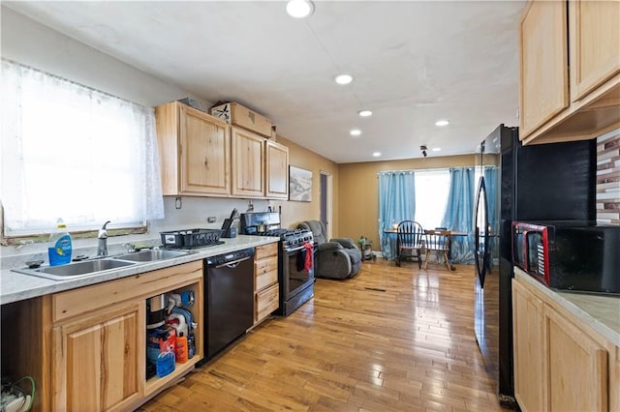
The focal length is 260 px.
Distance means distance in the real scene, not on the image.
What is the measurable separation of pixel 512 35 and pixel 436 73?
0.59 meters

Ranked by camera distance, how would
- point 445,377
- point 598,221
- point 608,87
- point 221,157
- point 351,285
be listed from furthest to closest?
point 351,285, point 221,157, point 445,377, point 598,221, point 608,87

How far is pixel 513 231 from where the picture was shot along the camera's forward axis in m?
1.57

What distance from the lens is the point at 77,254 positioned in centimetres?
176

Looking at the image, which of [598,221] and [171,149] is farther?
[171,149]

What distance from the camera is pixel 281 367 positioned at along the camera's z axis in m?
2.05

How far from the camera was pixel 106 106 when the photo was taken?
6.48 ft

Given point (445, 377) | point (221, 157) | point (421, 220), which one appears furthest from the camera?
point (421, 220)

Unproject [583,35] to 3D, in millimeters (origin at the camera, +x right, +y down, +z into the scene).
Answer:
(1048, -655, 1012)

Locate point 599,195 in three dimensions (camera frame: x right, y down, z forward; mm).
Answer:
(1641, -58, 1500)

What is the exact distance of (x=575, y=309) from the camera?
0.98 metres

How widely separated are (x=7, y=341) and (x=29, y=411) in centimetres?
35

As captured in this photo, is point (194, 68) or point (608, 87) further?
point (194, 68)

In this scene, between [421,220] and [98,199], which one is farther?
[421,220]

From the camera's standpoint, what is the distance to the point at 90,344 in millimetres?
1330

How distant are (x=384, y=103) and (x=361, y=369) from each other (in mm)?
2605

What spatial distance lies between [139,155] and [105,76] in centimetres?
60

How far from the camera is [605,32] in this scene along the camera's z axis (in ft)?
2.97

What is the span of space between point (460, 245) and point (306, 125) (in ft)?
13.9

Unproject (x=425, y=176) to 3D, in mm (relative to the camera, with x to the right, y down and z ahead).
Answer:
(2632, -672, 6008)

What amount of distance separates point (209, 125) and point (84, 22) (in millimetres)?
1034

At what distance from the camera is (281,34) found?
1.75 metres

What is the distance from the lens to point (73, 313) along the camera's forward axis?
4.14 feet
